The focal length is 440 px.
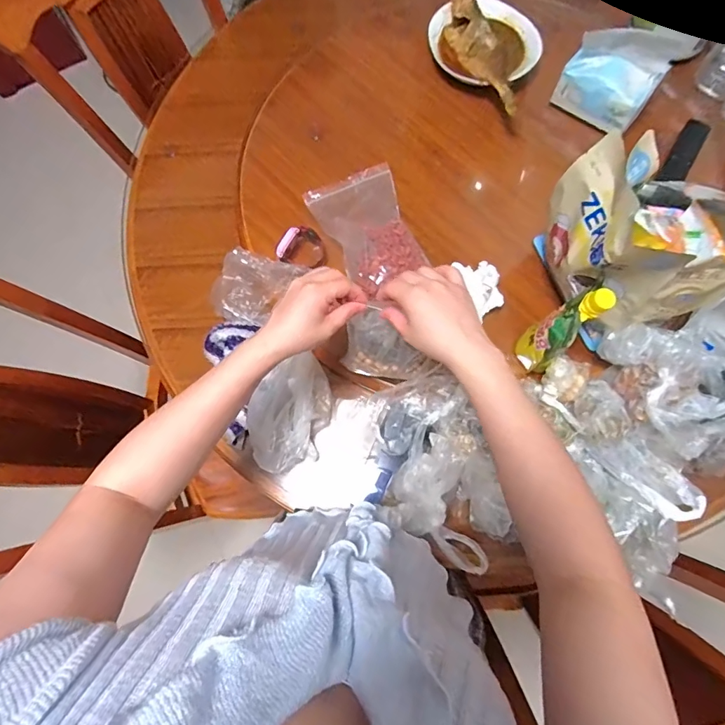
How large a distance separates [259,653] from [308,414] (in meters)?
0.406

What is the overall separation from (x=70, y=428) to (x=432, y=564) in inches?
25.03

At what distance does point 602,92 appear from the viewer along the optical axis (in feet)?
2.181

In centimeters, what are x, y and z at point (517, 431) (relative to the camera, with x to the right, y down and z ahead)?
(12.6, 5.6, 35.6)

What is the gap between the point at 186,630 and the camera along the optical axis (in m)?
0.229

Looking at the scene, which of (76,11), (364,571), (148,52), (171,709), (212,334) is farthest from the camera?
(148,52)

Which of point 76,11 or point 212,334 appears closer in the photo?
point 212,334

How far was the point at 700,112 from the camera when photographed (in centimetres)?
79.2

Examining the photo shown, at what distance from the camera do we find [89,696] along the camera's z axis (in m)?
0.185

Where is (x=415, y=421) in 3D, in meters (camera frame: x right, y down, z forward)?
(0.075, 0.084, 0.622)

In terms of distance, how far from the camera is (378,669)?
23.5cm

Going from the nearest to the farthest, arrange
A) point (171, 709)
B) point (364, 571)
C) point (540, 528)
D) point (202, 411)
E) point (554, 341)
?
point (171, 709) → point (364, 571) → point (540, 528) → point (202, 411) → point (554, 341)

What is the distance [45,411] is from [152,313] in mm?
230

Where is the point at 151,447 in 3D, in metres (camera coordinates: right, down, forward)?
(-0.190, 0.076, 0.392)

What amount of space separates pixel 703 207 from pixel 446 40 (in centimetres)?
53.1

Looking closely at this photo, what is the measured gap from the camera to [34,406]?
2.254 feet

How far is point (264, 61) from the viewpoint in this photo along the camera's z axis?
82.8 cm

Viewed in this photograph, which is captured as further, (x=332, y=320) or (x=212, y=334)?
(x=212, y=334)

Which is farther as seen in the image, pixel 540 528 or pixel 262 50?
pixel 262 50

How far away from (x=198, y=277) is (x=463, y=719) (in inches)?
28.06

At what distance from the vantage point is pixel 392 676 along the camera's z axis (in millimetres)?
233

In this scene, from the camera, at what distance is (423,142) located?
30.17 inches
